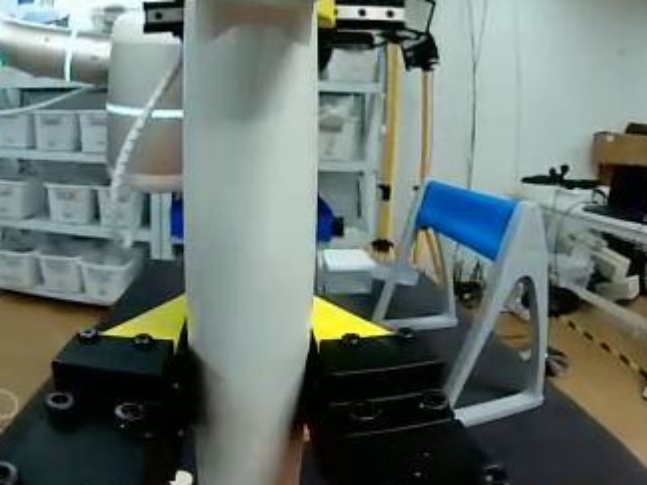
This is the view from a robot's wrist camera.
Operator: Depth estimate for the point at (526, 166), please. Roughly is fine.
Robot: About 10 feet.
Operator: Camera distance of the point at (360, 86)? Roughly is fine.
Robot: About 7 feet.
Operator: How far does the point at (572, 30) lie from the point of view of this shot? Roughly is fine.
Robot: About 9 feet.
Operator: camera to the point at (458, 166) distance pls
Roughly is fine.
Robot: About 9 feet.
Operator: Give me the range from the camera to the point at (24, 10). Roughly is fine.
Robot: About 7 feet.
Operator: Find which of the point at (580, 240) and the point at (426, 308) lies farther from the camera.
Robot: The point at (580, 240).
